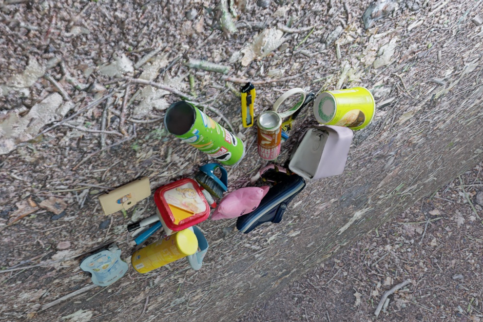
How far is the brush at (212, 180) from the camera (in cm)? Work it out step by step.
Edges: (200, 166), (226, 191)
True size across the view ≈ 9.0 cm
Apparent size = √((226 - 200)² + (191 - 166)²) = 36 px
Focal length ≈ 450 px
Distance = focal length · true size / apparent size = 450 · 9.0 / 36 = 112.5 cm
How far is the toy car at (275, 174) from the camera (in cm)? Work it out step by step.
Edges: (260, 177), (290, 174)
True size across the view ≈ 8.6 cm
Apparent size = √((290 - 260)² + (177 - 174)²) = 30 px
Distance = focal length · true size / apparent size = 450 · 8.6 / 30 = 129.0 cm
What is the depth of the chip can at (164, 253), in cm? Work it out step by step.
Edges: (131, 264), (196, 238)
True size across the view ≈ 18.9 cm
Apparent size = √((196 - 131)² + (264 - 238)²) = 70 px
Distance = focal length · true size / apparent size = 450 · 18.9 / 70 = 121.5 cm
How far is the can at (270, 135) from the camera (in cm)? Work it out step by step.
Edges: (268, 110), (268, 160)
True size across the view ≈ 12.2 cm
Apparent size = 160 - 110 = 50 px
Distance = focal length · true size / apparent size = 450 · 12.2 / 50 = 109.8 cm
